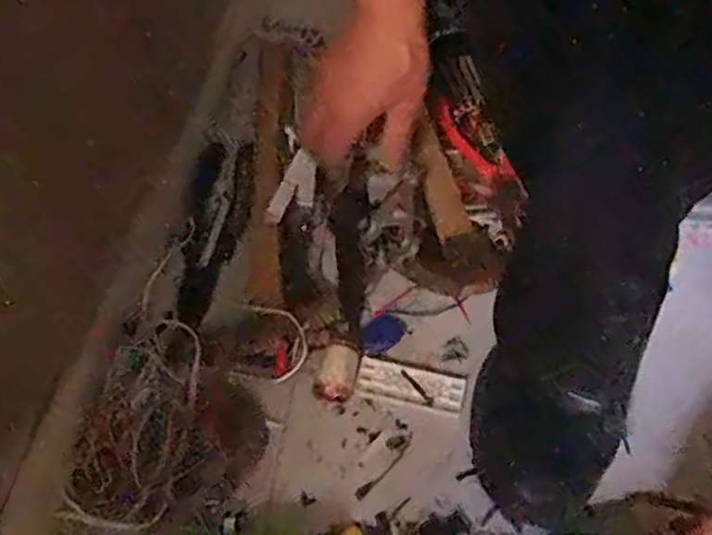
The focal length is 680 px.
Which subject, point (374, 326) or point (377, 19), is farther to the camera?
point (374, 326)

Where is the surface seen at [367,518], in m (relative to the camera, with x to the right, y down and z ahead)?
(0.008, 0.180, 0.483)

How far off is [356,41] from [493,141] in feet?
0.641

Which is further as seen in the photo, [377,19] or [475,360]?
[475,360]

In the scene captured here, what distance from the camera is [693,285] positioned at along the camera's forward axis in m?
0.584

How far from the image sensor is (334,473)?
502 millimetres

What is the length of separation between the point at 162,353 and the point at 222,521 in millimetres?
135

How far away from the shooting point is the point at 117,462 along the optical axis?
488 mm

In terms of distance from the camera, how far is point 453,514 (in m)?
0.482

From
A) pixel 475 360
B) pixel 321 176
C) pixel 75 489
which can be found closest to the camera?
pixel 75 489

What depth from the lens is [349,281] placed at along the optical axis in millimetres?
601

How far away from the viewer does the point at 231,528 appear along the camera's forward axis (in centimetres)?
47.6

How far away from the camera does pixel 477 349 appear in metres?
0.548

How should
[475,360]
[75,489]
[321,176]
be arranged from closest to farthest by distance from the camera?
[75,489]
[475,360]
[321,176]

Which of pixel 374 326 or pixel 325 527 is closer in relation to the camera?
pixel 325 527

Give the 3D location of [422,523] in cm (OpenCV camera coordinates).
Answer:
(4.7, 18.2, 48.0)

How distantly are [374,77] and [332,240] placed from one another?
157 mm

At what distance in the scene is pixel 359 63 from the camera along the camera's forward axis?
1.649ft

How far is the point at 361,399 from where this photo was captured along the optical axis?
53.0cm

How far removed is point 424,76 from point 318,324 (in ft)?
0.697

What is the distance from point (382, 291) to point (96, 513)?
27.6cm

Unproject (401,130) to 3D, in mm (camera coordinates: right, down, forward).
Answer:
(35, -107, 527)

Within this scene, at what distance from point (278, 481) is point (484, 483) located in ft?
0.496
